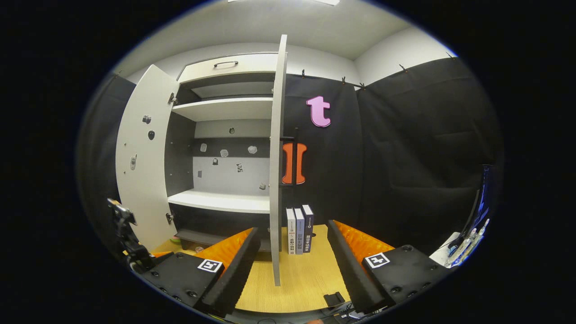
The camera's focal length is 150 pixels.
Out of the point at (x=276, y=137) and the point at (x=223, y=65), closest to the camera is the point at (x=276, y=137).
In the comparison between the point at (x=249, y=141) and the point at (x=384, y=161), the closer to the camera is the point at (x=249, y=141).
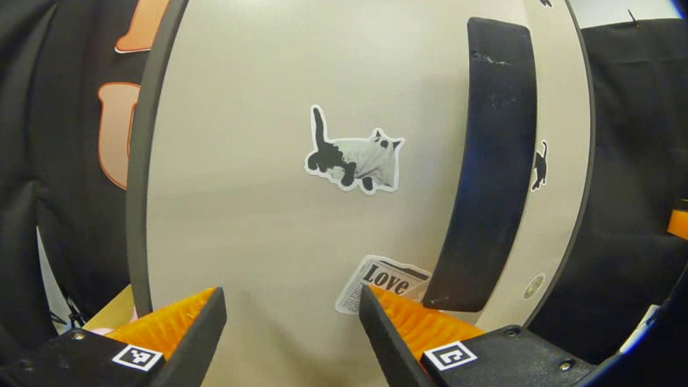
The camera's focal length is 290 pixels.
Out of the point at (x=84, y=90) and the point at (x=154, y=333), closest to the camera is the point at (x=154, y=333).
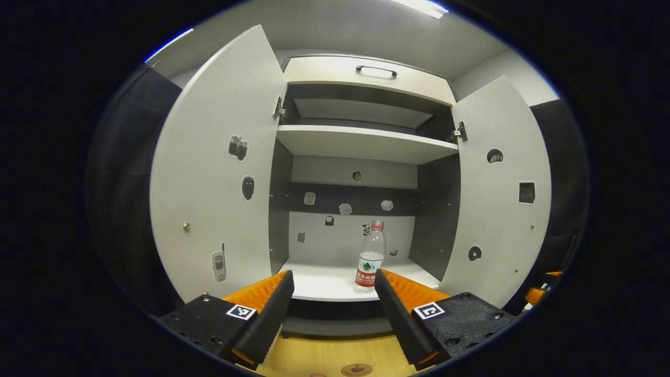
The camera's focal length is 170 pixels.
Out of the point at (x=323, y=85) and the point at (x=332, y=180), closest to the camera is the point at (x=323, y=85).
